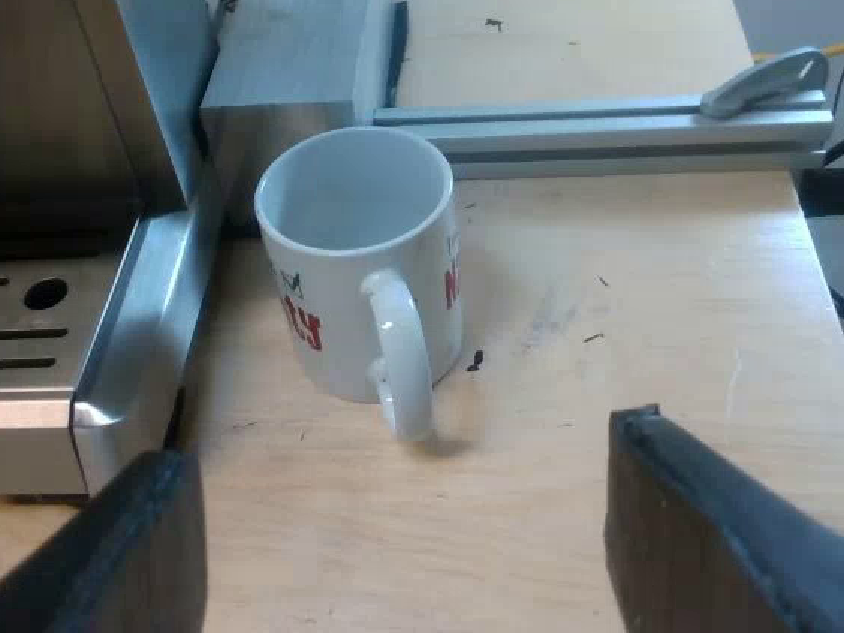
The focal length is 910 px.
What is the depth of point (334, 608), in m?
0.34
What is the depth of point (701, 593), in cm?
9.1
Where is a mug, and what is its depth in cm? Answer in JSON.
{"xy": [343, 307], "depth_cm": 36.2}
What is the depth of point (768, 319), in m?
0.42
